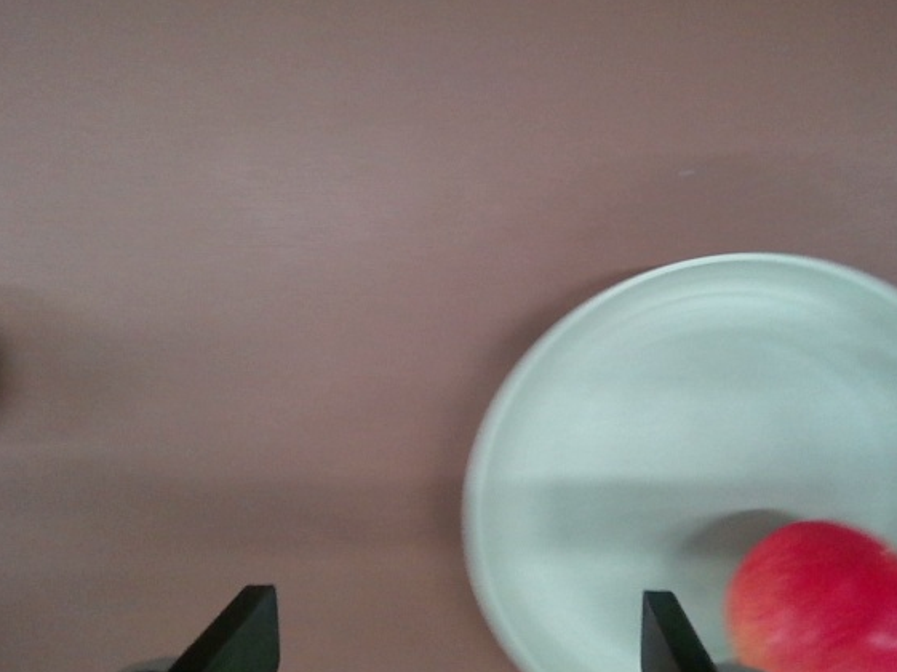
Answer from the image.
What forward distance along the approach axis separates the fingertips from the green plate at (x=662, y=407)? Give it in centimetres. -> Approximately 11.5 centimetres
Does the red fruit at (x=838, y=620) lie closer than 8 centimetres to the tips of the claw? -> No
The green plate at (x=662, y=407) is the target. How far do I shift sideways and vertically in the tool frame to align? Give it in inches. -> 3.2 inches right, then 1.3 inches up
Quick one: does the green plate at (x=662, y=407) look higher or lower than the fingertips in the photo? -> Higher
